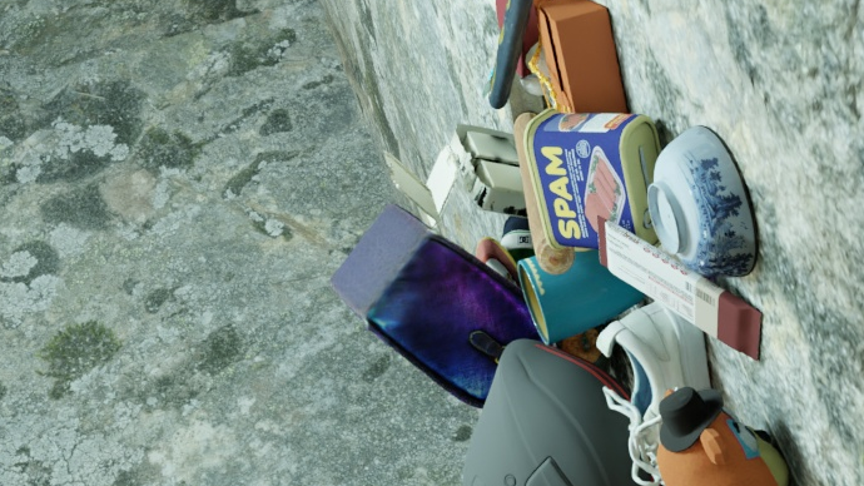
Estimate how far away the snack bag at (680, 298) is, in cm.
87.1
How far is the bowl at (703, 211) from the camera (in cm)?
81.3
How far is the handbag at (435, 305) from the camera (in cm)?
120.4
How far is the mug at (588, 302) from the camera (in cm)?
109.8
